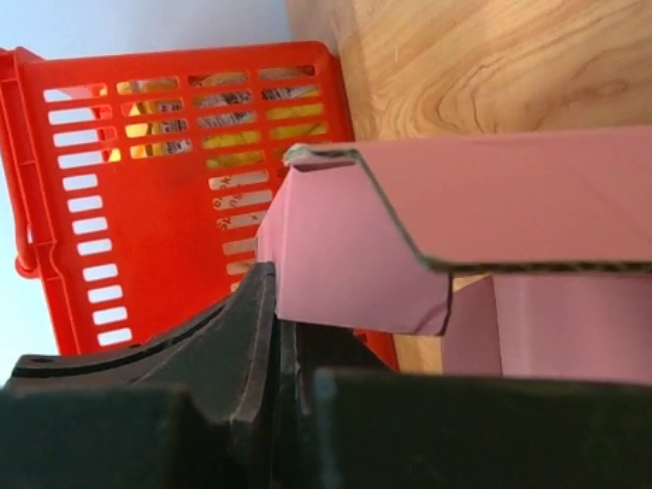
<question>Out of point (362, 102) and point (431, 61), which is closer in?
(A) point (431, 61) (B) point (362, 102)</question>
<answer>(A) point (431, 61)</answer>
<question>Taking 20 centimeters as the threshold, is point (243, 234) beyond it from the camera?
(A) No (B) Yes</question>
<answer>(B) Yes</answer>
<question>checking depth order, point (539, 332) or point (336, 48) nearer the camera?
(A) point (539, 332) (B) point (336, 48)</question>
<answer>(A) point (539, 332)</answer>
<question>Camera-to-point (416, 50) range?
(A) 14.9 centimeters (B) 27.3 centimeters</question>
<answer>(B) 27.3 centimeters</answer>
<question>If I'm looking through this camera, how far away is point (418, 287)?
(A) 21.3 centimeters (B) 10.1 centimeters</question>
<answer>(B) 10.1 centimeters</answer>
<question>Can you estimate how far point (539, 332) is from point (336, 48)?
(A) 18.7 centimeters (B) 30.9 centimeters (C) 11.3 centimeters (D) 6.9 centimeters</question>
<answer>(B) 30.9 centimeters</answer>
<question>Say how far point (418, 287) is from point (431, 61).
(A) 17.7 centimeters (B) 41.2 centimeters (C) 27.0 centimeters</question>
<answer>(A) 17.7 centimeters</answer>
